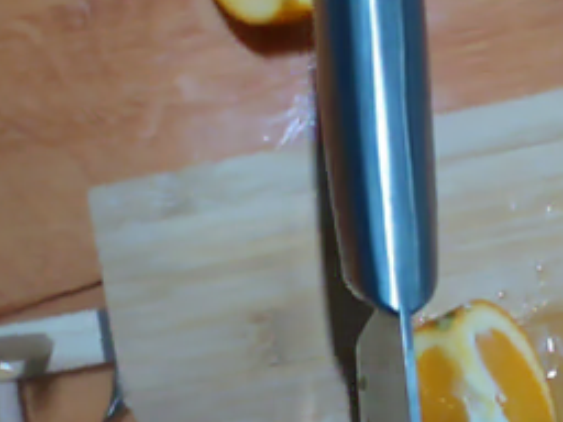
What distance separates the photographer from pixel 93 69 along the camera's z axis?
0.371m

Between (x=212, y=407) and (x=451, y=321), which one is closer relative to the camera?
(x=451, y=321)

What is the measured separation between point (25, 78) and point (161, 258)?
91 millimetres

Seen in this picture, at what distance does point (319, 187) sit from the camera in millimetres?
342

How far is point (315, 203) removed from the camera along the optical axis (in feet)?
1.120

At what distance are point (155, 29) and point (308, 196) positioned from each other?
0.089 meters

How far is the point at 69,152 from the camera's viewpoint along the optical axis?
36.7 centimetres

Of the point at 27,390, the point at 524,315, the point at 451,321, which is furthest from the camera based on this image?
the point at 27,390

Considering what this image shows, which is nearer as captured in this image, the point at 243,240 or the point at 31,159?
the point at 243,240

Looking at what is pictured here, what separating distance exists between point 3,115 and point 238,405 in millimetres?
140

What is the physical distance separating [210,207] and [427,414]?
10.2cm

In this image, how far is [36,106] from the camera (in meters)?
0.370

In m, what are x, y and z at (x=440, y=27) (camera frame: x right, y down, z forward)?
(0.057, -0.065, 0.365)

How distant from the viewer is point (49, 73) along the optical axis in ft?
1.218

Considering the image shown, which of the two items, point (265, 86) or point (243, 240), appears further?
point (265, 86)

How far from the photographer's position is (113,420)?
35.1 centimetres

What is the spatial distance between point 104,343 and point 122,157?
71 mm

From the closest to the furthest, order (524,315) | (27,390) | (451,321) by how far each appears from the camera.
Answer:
(451,321) < (524,315) < (27,390)

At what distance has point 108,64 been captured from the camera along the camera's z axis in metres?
0.371

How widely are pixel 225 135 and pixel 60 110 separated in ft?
0.205

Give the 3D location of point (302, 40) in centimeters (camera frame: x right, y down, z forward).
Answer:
(0.7, -6.2, 36.8)

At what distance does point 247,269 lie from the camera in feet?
1.114

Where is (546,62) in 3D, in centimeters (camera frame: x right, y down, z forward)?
(9.3, -5.2, 36.2)
